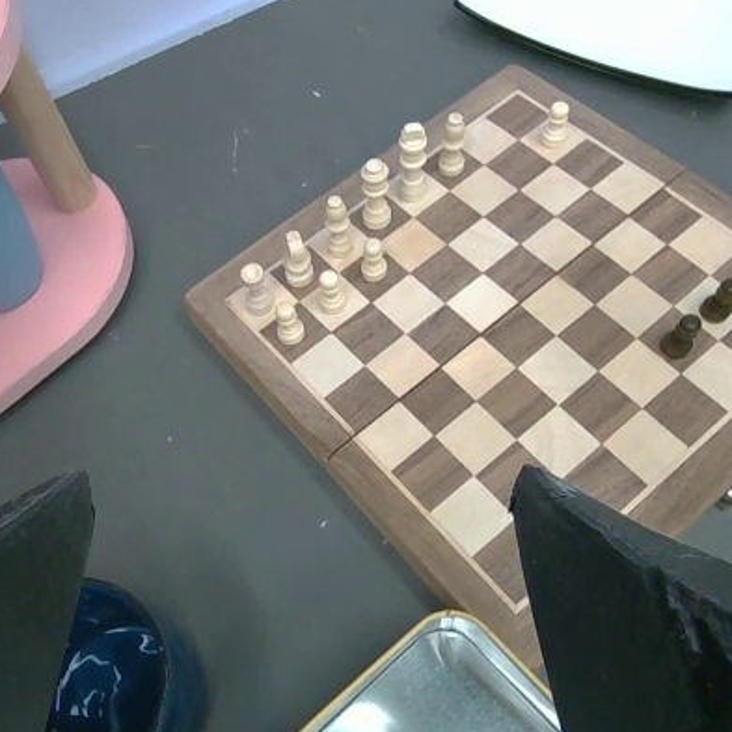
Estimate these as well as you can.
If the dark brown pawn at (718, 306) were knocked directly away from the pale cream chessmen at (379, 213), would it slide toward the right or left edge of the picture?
right

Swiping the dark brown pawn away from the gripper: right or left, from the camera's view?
right

